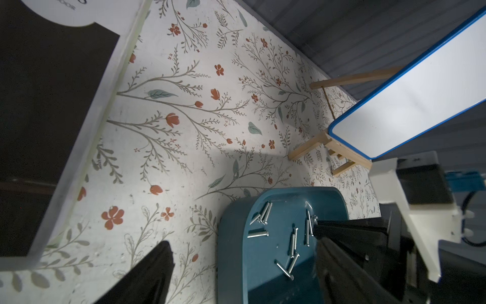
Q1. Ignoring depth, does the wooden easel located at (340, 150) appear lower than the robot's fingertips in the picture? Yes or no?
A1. No.

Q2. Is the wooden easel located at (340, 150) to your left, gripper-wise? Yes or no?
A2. no

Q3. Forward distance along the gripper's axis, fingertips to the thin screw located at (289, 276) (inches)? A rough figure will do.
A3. Roughly 3 inches.

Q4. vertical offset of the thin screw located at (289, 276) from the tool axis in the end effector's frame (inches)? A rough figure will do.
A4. Move 7 inches down.

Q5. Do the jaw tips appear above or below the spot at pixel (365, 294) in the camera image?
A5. In the camera image, the jaw tips are above the spot at pixel (365, 294).

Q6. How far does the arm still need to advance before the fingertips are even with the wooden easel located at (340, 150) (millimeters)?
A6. Approximately 184 millimeters.

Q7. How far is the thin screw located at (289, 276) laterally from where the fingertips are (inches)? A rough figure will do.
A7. Best guess: 3 inches to the right.

